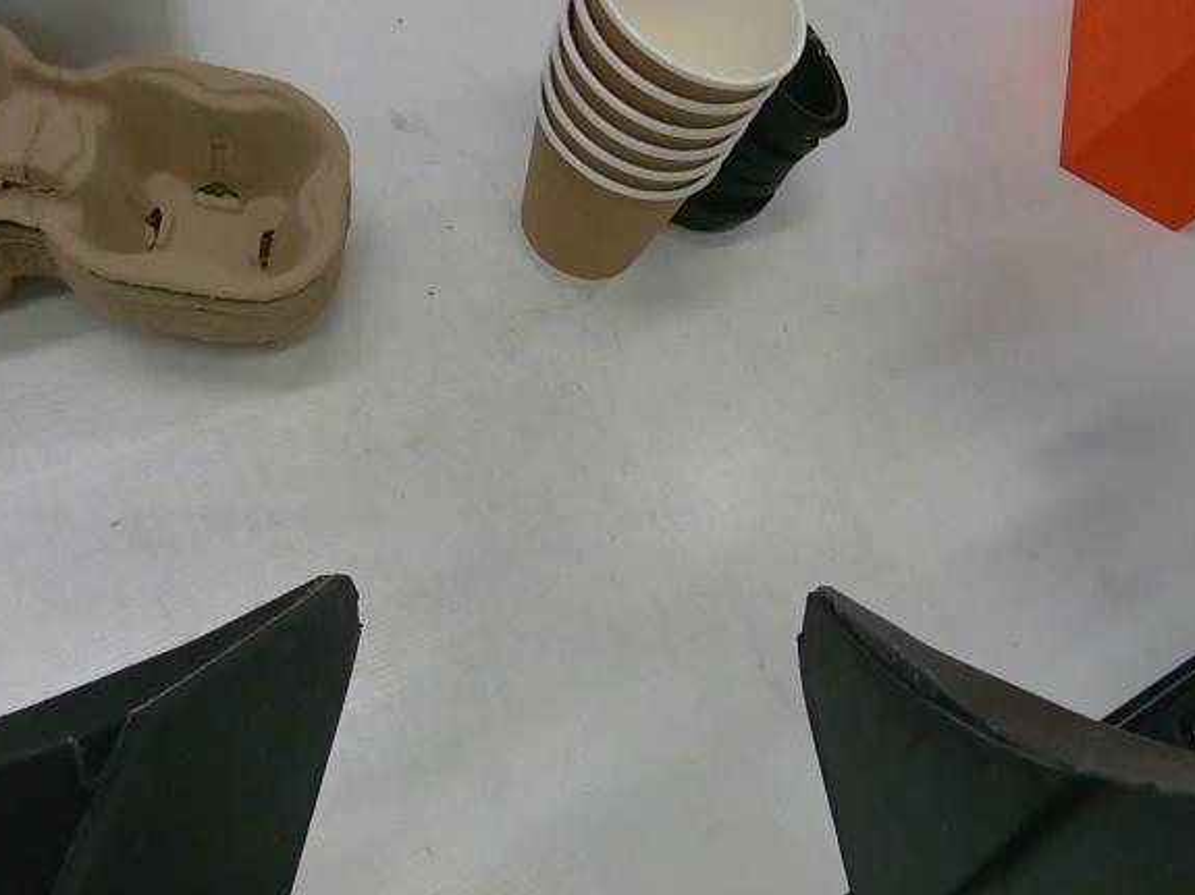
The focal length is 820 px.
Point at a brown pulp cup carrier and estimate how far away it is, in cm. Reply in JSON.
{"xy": [171, 185], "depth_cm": 34.2}
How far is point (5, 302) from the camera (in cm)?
33.8
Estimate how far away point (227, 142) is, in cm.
33.4
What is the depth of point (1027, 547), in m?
0.470
